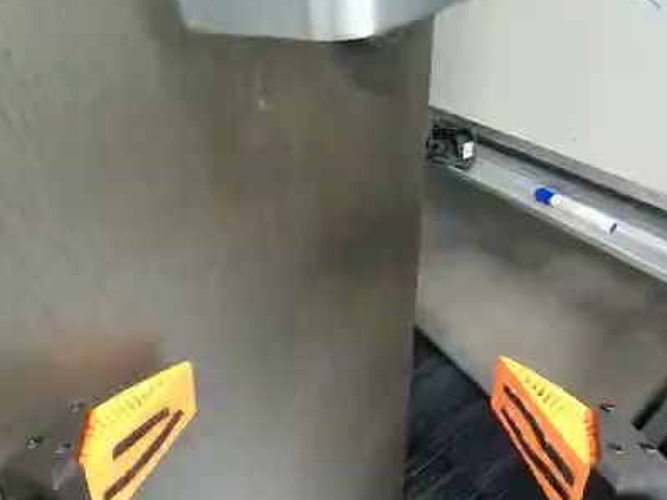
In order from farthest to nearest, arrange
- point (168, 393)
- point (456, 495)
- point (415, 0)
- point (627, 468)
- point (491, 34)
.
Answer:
1. point (456, 495)
2. point (491, 34)
3. point (168, 393)
4. point (415, 0)
5. point (627, 468)

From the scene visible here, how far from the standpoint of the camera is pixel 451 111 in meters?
0.74

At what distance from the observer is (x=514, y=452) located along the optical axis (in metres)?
0.93

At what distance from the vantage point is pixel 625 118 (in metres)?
0.50

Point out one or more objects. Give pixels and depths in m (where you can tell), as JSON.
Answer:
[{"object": "door", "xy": [120, 178]}, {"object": "whiteboard", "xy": [642, 10], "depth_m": 0.446}]

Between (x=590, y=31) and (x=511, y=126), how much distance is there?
0.17 m

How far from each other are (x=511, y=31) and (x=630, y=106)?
0.20 m

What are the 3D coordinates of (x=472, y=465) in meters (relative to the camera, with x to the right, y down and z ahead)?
(0.334, 0.519, 0.919)

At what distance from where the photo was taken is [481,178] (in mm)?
664

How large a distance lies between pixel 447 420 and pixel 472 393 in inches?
4.32

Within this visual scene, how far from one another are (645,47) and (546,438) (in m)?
0.52

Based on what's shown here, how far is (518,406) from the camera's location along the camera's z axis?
0.510 feet

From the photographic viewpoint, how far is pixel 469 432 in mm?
982

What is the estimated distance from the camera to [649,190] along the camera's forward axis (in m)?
0.51

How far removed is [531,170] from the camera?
634 mm

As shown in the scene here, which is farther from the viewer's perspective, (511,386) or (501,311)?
(501,311)

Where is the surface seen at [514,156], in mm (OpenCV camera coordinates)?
(295, -151, 660)

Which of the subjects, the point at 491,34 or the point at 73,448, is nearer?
the point at 73,448
